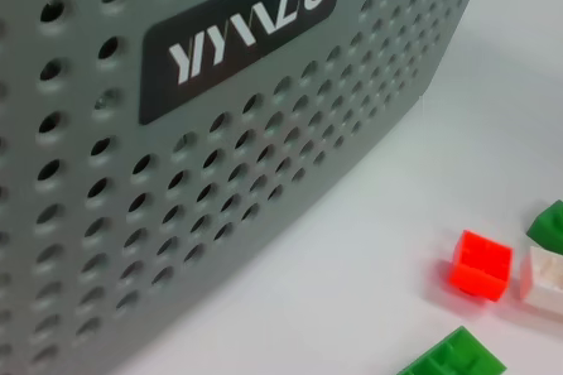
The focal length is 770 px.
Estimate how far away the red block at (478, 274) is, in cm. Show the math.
True size ≈ 1.8 cm
Endpoints: (471, 293), (491, 241)
Size in the image = √((491 − 471)² + (293 − 241)²) = 56 px
Depth = focal length × true size ÷ size in the image = 770 × 1.8 ÷ 56 = 24.8 cm
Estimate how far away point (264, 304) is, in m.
0.22
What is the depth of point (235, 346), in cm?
21.0
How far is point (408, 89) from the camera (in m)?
0.27
